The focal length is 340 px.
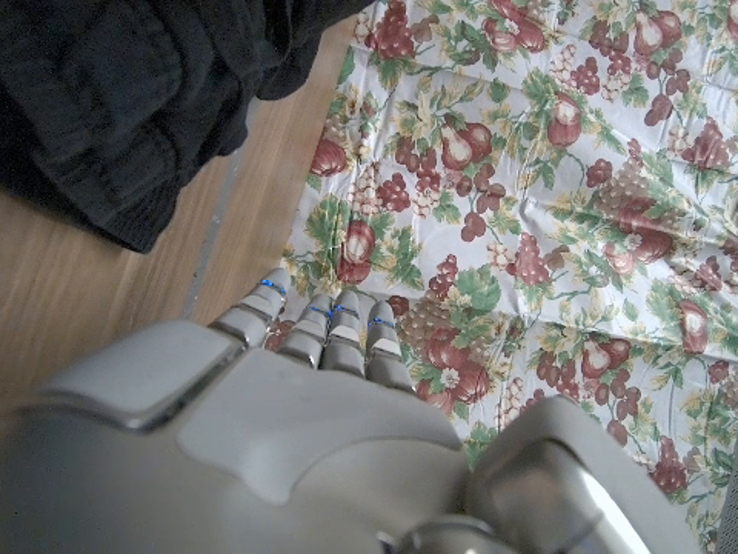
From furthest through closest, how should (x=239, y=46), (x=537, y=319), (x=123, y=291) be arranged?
(x=537, y=319) > (x=123, y=291) > (x=239, y=46)

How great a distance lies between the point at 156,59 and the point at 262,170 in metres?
0.257

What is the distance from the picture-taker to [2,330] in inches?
5.48

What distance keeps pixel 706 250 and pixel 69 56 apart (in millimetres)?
850

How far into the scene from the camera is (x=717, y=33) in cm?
58.2

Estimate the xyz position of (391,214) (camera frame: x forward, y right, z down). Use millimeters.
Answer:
(560, 39, -94)

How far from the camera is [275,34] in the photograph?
0.587 ft

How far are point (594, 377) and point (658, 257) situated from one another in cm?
24.5

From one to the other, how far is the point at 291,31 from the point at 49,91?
0.125 metres

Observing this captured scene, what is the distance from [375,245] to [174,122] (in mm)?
424

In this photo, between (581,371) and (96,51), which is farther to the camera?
(581,371)

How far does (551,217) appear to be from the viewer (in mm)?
588

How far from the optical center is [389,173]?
1.881 ft

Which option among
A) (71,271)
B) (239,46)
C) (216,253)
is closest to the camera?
(239,46)

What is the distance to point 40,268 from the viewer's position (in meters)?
0.147

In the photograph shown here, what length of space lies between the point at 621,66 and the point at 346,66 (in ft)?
1.626

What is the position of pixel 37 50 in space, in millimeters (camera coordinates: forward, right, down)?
(80, -70, -44)

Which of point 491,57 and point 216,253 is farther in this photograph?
point 491,57

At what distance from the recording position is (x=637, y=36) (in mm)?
585

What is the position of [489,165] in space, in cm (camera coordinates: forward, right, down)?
(58.1, 21.2, -17.9)

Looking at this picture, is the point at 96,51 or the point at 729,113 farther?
the point at 729,113

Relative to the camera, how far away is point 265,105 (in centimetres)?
30.9

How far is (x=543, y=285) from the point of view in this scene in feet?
1.831
